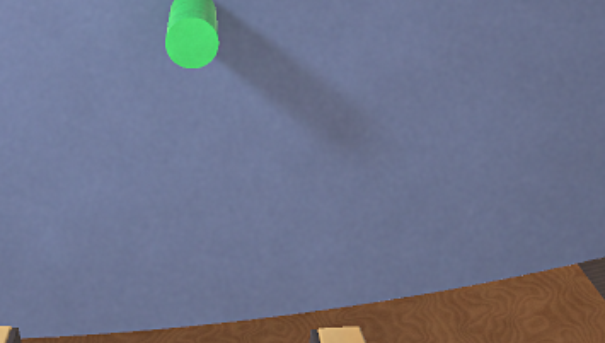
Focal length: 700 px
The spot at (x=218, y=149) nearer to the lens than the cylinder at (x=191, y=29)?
Nope
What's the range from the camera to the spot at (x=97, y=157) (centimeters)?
45.9 centimeters
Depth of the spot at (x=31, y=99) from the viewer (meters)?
0.433 meters
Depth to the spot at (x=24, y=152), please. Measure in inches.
17.7 inches
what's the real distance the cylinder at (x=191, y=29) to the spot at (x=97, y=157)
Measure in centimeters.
14.2 centimeters
